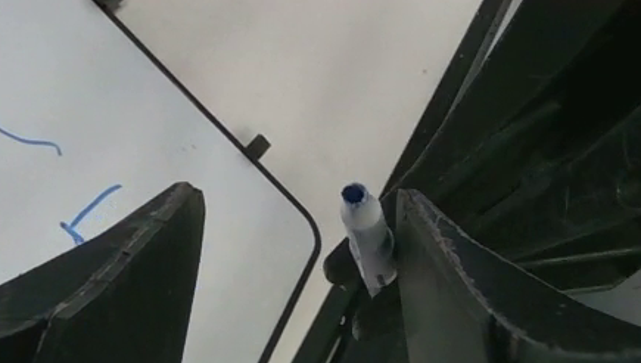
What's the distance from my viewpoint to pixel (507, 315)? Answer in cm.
Looks like 7.7 centimeters.
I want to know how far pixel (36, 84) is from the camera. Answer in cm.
Its depth is about 35.6 centimeters.
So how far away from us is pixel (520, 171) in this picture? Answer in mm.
About 168 millimeters from the camera.
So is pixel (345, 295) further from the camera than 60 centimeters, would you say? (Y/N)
N
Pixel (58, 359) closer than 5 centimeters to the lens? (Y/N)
N
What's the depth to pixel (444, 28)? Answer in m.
Estimated at 0.609 meters.
